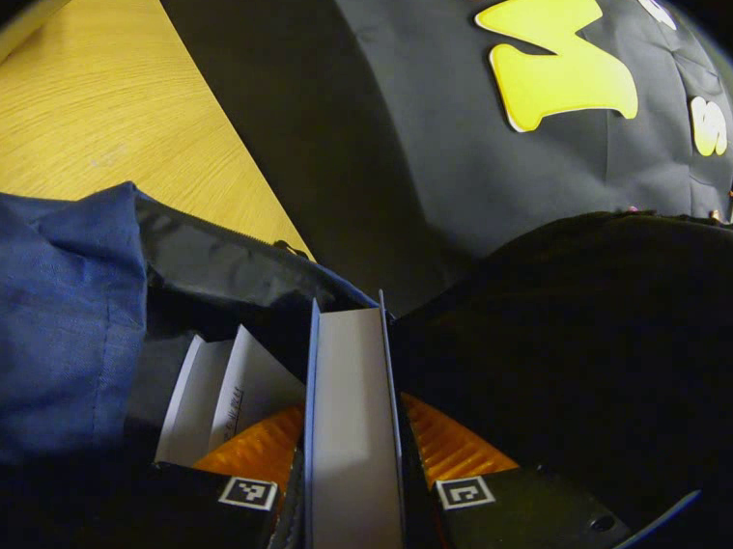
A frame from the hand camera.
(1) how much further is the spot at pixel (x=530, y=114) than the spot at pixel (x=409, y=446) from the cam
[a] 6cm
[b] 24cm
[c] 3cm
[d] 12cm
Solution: b
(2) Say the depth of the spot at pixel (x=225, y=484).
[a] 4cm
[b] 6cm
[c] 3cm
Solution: b
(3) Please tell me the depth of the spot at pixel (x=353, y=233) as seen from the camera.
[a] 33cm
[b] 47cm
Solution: b
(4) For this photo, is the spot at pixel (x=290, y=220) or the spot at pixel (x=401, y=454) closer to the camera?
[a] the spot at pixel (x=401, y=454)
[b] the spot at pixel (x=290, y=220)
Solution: a
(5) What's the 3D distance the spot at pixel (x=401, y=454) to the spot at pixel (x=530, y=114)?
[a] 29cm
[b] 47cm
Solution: b
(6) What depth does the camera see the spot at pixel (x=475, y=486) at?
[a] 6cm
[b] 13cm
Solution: a
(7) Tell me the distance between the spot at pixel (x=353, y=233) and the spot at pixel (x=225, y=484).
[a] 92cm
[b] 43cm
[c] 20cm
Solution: b
